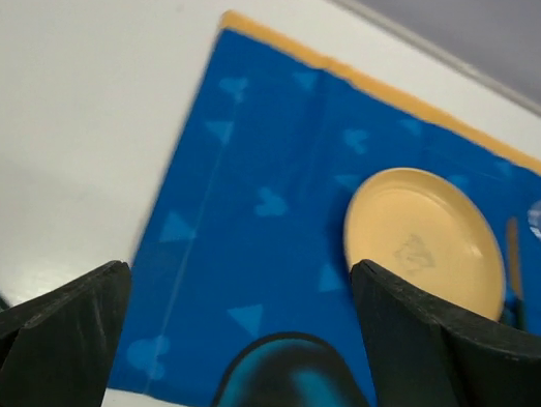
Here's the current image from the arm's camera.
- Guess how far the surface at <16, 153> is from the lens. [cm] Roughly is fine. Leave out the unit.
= 33
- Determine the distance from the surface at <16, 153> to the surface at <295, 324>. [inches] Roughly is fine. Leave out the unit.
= 11
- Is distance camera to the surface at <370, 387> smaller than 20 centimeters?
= Nope.
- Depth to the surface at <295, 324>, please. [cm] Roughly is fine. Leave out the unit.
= 37
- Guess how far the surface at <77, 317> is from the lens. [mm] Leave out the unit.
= 105
